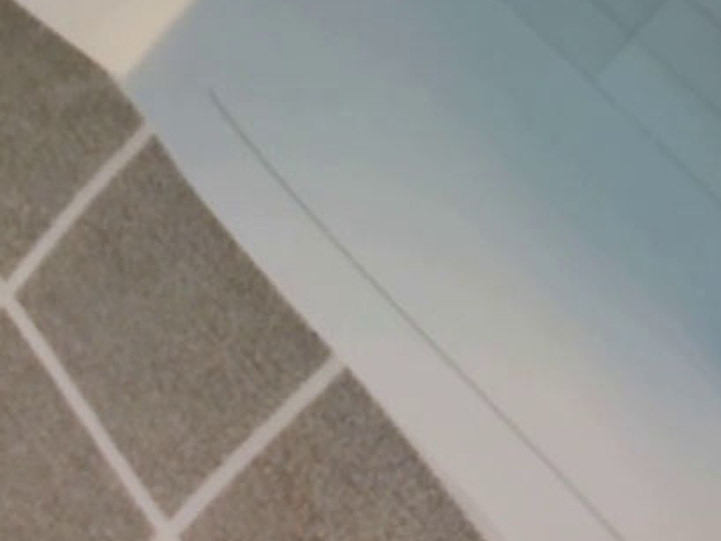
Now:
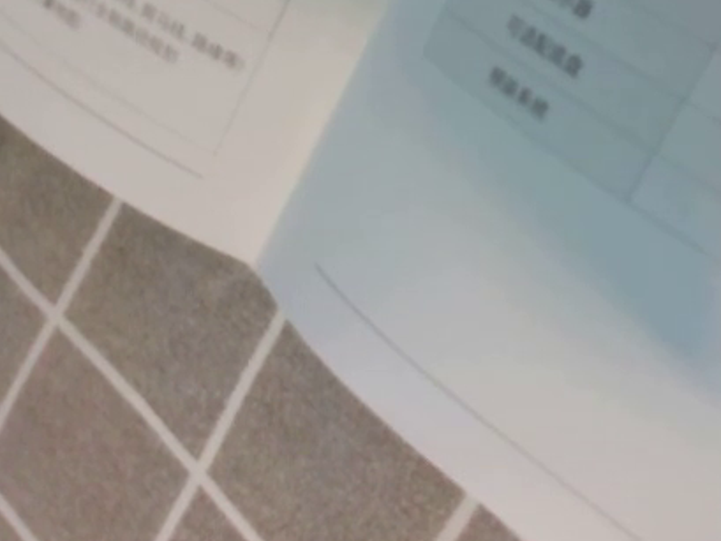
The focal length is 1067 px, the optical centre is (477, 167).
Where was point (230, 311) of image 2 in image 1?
[80, 121]
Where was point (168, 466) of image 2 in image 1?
out of view
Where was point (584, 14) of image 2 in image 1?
out of view
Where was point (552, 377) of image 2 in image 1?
[464, 249]
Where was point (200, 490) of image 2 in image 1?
[2, 313]
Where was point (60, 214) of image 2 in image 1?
out of view
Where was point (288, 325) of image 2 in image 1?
[150, 148]
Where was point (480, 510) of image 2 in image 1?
[344, 375]
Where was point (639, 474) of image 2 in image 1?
[538, 361]
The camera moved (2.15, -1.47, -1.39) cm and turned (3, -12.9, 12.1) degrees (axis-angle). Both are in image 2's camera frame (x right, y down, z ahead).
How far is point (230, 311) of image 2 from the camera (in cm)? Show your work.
Match in image 1: (80, 121)
Lens distortion: small
Without the rotation = (80, 121) rotated by (-3, 12.9, -12.1) degrees = (340, 233)
Disparity in x = 340 - 230 = 110 px
Pixels from centre = 340 - 477 = -137 px
Depth = (focal length * move right - pixels from centre * move ahead) / disparity = (1067 * 2.15 - (-137) * (-1.39)) / 110 = (2294.05 - 190.43) / 110 = 2103.62 / 110 = 19.1 cm
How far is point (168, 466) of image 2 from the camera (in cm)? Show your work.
Match in image 1: out of view, so can't triangulate
Depth: about 19.8 cm
